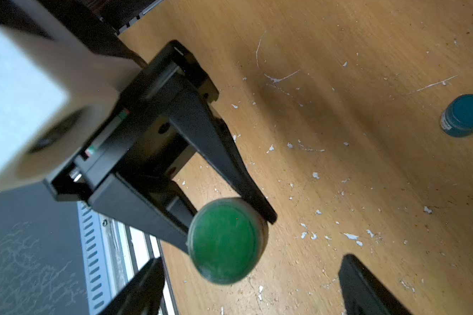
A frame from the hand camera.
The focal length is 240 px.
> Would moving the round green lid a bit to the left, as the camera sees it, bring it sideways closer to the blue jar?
No
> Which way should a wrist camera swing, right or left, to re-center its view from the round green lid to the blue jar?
Right
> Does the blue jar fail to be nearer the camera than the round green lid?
Yes
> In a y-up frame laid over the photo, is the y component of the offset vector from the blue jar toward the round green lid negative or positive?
Negative
